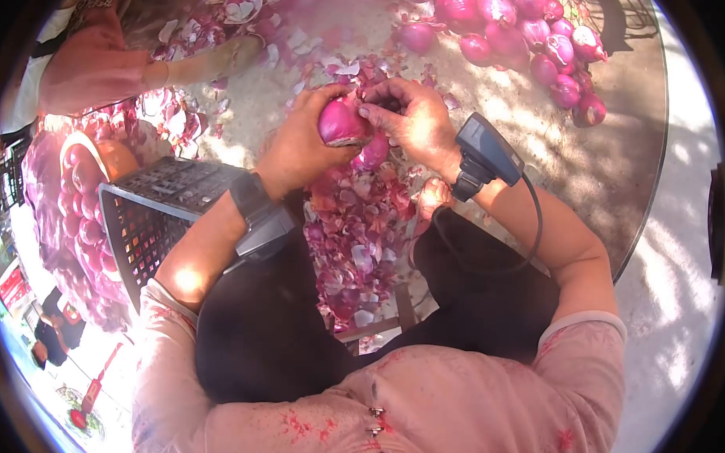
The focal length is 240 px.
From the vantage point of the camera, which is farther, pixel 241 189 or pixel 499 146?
pixel 241 189

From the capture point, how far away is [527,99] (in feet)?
1.542

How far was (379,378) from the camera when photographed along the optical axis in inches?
7.70

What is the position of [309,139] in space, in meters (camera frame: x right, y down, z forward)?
(-0.055, -0.092, 0.241)

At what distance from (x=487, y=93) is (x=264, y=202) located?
554mm

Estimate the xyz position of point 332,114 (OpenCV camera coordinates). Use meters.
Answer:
(-0.033, -0.124, 0.247)

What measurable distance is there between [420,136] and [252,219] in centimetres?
19.1

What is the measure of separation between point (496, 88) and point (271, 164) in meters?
0.556

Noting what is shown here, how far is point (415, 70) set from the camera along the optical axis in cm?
45.4

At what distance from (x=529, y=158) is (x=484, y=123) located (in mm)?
518

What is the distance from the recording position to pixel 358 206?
1.893 feet

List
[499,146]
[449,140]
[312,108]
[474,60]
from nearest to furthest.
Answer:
[499,146] → [449,140] → [312,108] → [474,60]

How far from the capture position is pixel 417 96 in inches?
8.35

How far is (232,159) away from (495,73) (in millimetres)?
694

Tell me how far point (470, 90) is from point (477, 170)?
40.8 cm

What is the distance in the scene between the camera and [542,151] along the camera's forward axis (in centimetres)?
53.1

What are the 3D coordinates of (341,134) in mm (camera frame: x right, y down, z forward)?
(-23, -100, 251)

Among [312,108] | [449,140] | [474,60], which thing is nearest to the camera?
[449,140]

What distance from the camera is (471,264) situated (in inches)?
12.04

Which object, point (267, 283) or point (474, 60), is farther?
point (474, 60)

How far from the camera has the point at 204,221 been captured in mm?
225

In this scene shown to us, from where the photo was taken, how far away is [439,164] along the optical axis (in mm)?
229
